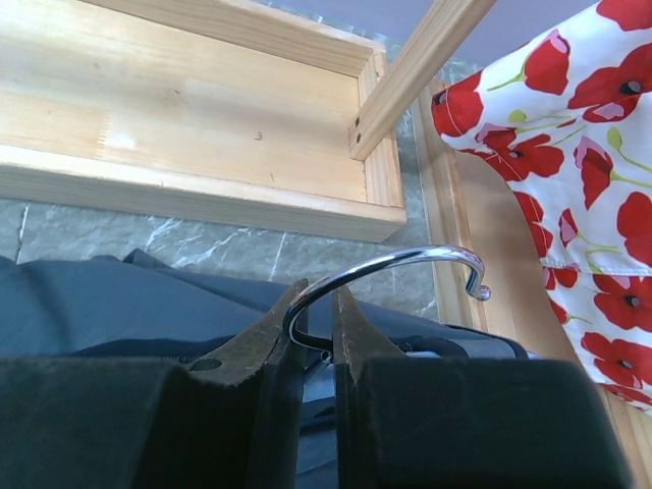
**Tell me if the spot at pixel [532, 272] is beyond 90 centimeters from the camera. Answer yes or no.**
no

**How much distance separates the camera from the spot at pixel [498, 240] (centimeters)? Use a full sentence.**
The depth of the spot at pixel [498, 240] is 47.9 centimeters.

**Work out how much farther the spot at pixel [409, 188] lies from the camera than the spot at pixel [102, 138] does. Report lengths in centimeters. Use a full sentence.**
The depth gap between the spot at pixel [102, 138] and the farther spot at pixel [409, 188] is 12.5 centimeters.

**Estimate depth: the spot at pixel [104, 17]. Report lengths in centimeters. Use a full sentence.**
The spot at pixel [104, 17] sits 39.5 centimeters from the camera.

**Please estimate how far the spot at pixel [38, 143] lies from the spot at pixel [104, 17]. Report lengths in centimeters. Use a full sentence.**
Between the spot at pixel [38, 143] and the spot at pixel [104, 17], the distance is 15.8 centimeters.

